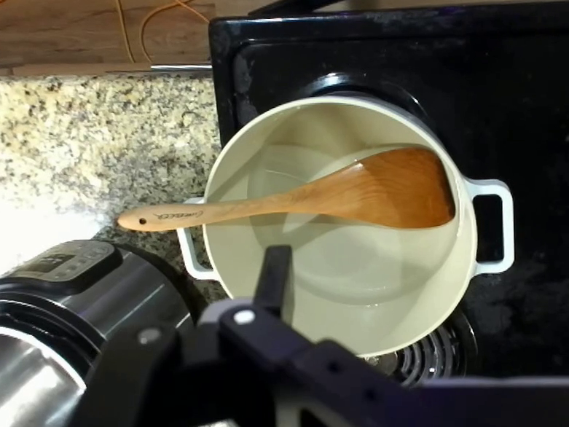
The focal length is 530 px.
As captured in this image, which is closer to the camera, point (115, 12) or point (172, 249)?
point (172, 249)

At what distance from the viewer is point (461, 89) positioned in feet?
1.66

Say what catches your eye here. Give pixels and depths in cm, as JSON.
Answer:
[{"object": "stick", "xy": [374, 192], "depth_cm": 52.0}]

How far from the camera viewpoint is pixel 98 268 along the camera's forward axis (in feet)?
2.09

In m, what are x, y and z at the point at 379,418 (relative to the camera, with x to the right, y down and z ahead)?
(0.014, 0.030, 0.078)

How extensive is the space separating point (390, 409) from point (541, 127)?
48.7cm

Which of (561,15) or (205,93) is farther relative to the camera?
(205,93)

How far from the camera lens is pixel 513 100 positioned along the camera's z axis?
49.2 cm

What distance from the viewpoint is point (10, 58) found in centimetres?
172.7

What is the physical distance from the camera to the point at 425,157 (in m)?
0.51

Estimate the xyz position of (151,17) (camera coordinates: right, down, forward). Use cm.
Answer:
(-36.4, -54.4, 153.7)

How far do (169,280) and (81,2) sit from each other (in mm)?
1195

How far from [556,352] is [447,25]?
371mm

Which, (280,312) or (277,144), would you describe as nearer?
(280,312)

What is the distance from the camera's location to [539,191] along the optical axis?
51.4 centimetres

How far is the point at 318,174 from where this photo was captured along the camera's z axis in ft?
1.81

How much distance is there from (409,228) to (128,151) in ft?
1.24

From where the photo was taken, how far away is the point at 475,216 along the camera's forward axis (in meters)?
0.43
